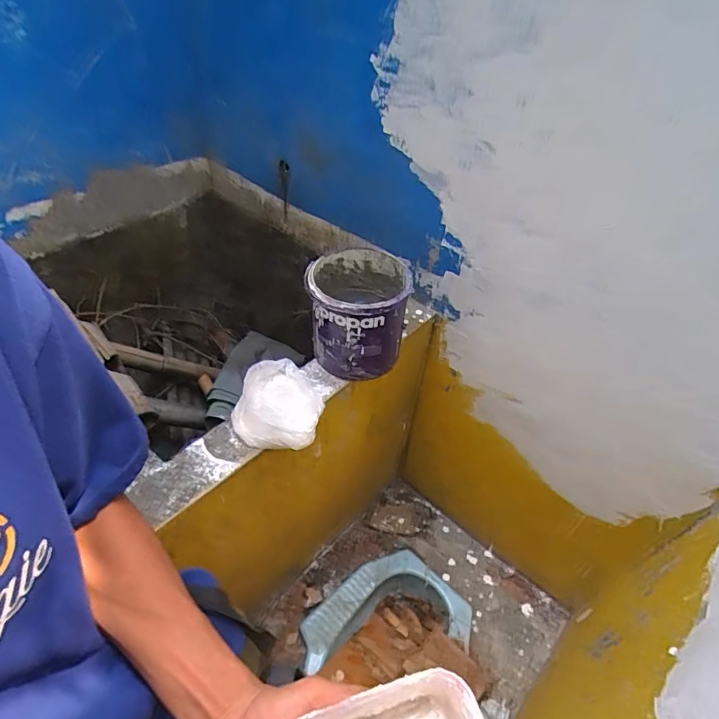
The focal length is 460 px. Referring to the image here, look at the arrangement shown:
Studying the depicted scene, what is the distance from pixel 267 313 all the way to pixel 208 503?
0.847m

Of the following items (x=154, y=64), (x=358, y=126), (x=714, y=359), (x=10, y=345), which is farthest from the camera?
(x=154, y=64)

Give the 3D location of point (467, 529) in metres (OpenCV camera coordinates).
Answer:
(0.326, 0.513, 1.389)

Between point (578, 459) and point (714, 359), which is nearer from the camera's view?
point (714, 359)

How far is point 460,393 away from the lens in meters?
1.087

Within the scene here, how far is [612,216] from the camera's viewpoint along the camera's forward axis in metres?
0.672

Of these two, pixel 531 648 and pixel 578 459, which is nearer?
pixel 578 459

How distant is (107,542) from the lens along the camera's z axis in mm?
376

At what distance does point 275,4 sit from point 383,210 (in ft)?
1.530

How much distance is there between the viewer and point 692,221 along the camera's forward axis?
0.611 metres

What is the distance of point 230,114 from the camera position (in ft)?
3.776

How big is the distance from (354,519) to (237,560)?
52.9cm

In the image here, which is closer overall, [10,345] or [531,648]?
[10,345]

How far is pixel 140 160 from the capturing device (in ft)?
3.853

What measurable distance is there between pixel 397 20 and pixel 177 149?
28.21 inches

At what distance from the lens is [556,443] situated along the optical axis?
97.0cm

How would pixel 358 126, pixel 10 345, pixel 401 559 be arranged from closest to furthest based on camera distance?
pixel 10 345, pixel 358 126, pixel 401 559

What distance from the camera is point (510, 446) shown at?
1072mm

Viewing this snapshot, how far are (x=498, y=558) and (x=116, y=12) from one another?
1.649 meters

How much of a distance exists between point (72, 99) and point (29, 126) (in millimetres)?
111

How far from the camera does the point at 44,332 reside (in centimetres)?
27.9

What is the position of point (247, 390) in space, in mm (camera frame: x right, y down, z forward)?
(-185, 51, 758)

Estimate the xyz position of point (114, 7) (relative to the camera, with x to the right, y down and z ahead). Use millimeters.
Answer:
(-524, -751, 983)
